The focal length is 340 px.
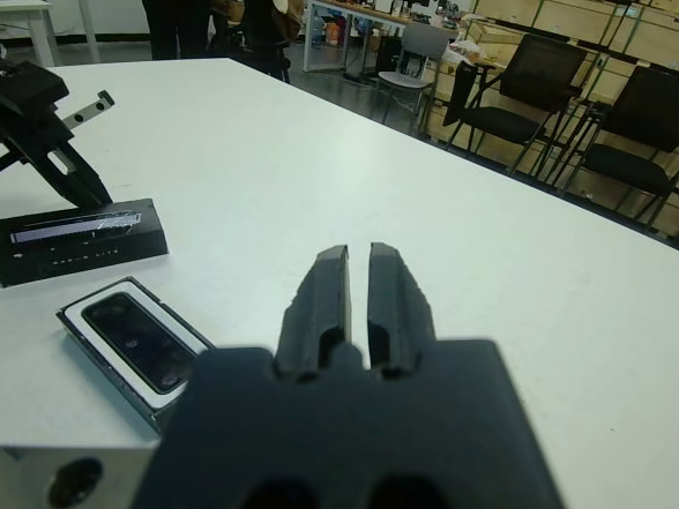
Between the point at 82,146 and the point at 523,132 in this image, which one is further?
the point at 523,132

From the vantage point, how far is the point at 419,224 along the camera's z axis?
41.0cm

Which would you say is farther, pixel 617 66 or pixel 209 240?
pixel 617 66

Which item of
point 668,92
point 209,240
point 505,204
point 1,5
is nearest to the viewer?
point 209,240

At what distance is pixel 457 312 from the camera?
0.994ft

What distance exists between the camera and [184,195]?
38.2 cm

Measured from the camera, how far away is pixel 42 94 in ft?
0.830

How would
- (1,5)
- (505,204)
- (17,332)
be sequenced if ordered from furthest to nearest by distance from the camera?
(1,5)
(505,204)
(17,332)

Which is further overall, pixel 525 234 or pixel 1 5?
pixel 1 5

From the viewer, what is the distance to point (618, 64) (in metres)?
2.003

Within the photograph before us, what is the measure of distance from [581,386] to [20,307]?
419 millimetres

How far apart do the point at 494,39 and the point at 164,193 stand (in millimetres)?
2907

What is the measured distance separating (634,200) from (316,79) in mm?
2942

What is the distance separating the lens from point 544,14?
88.08 inches

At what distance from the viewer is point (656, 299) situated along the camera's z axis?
0.363m

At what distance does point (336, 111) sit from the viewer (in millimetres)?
694

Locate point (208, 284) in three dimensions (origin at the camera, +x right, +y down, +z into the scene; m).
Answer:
(-0.108, 0.025, 0.287)

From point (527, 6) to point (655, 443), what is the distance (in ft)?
9.692

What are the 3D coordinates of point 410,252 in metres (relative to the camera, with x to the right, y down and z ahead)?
(0.076, -0.002, 0.363)

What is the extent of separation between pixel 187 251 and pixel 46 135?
0.131 metres

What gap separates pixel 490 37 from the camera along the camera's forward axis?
98.69 inches

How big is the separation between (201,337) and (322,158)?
0.358 metres

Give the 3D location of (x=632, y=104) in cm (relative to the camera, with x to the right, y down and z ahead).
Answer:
(167.5, -86.2, 188.1)
